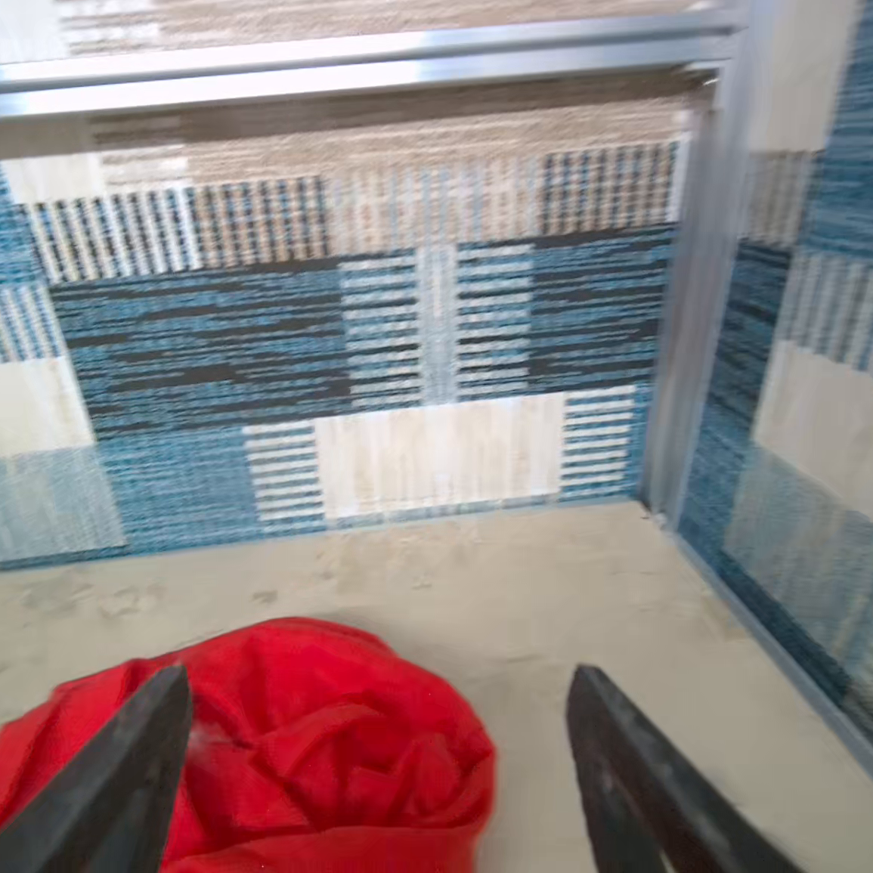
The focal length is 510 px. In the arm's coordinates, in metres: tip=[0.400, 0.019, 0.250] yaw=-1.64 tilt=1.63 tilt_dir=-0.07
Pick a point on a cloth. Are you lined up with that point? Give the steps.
Cloth: at (338, 757)
Going straight down, the gripper lands: below the picture
Gap right in the picture ≈ -0.030 m
Gap up in the picture ≈ 0.095 m
Picture right, in the arm's axes = (cos(yaw), sin(yaw)) = (cos(-1.64), sin(-1.64)) = (-0.069, -0.998)
Picture up, in the arm's axes = (-sin(yaw), cos(yaw)) = (0.998, -0.069)
Move = gap right × picture right + gap up × picture up = -0.030 × (-0.069, -0.998) + 0.095 × (0.998, -0.069) = (0.097, 0.023) m
Target = tip + move = (0.400, 0.019) + (0.097, 0.023) = (0.497, 0.042) m
Length of the move = √(0.097² + 0.023²) = 0.100 m
Lined up (within 0.02 m)? 0.100 ≥ 0.02, so no
